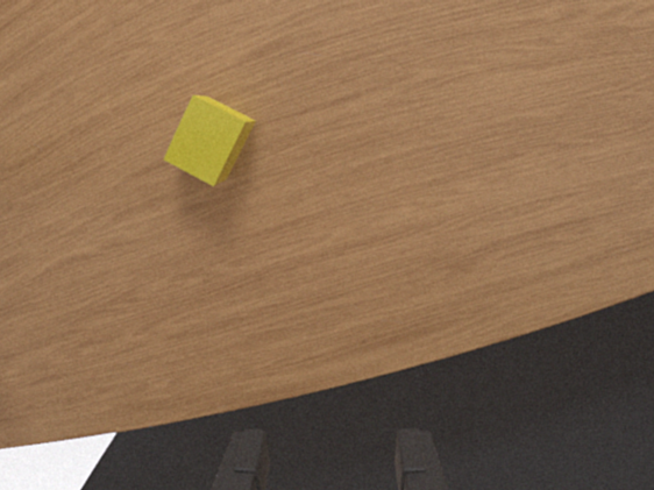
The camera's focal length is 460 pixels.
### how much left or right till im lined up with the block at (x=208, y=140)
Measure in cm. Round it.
9 cm left

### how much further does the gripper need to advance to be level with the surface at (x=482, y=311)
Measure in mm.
approx. 241 mm

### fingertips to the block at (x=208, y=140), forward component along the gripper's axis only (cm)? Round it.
approx. 22 cm

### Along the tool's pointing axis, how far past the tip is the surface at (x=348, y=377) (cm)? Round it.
approx. 24 cm

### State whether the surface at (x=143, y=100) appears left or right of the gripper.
left

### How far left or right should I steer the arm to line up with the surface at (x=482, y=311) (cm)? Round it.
12 cm right

